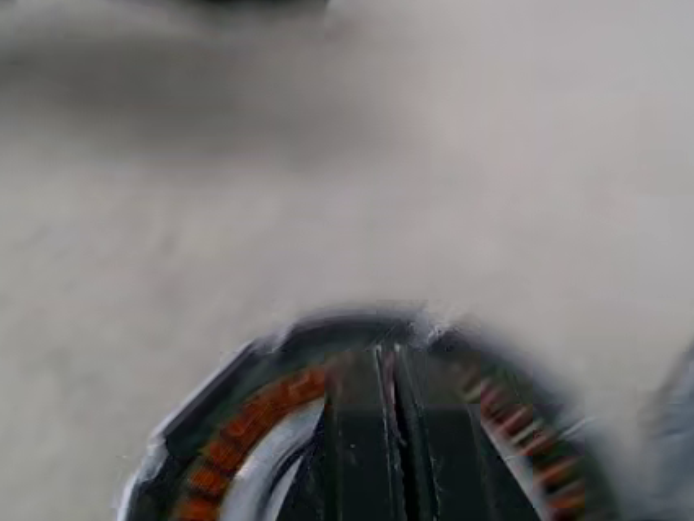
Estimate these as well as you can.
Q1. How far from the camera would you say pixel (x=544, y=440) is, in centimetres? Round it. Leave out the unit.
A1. 11

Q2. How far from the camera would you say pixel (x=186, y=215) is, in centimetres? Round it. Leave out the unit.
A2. 18

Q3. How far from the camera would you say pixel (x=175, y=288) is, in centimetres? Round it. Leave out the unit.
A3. 17

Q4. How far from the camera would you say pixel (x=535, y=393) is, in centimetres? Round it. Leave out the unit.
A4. 12

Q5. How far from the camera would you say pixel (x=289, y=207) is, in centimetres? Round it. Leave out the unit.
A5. 18

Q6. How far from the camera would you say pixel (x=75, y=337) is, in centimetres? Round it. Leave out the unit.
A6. 16

